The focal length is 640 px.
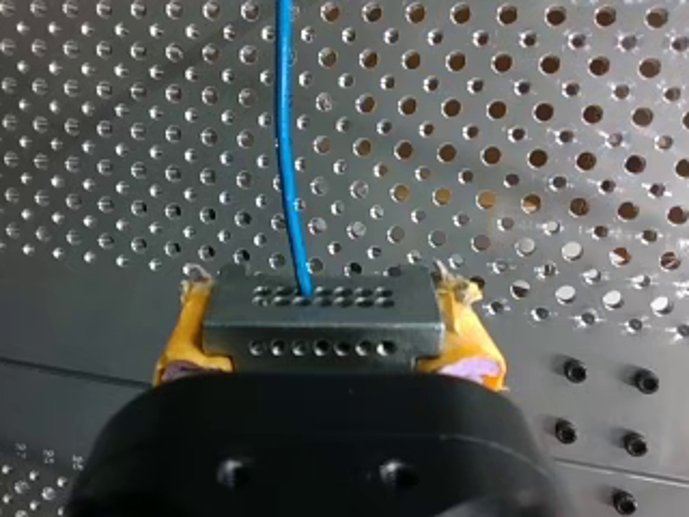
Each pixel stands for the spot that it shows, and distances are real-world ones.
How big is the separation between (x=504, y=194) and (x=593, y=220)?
40mm

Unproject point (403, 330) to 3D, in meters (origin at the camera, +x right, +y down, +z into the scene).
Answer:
(0.011, 0.013, 0.116)

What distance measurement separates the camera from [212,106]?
32.4cm

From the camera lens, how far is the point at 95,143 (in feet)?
1.13

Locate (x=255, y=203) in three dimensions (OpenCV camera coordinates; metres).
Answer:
(-0.046, -0.028, 0.329)

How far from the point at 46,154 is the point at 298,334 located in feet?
0.96

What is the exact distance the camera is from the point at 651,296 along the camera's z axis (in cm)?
29.2

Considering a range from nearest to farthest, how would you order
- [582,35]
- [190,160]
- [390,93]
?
[582,35]
[390,93]
[190,160]

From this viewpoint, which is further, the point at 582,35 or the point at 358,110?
the point at 358,110

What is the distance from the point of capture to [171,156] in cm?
33.5

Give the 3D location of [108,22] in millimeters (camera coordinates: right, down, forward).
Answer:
(-121, -121, 330)

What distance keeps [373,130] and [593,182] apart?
3.97 inches

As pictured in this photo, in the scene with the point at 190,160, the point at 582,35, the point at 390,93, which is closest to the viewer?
the point at 582,35

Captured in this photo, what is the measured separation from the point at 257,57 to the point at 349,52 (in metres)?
0.05

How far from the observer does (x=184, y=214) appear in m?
0.34

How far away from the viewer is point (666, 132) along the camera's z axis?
0.913 ft

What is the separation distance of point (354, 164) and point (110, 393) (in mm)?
196

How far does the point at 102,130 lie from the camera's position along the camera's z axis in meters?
0.34

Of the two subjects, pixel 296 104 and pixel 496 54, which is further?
pixel 296 104

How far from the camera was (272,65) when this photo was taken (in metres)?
0.31

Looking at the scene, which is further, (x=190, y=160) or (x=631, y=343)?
(x=190, y=160)

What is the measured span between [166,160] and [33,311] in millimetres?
128

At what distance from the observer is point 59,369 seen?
37.8cm
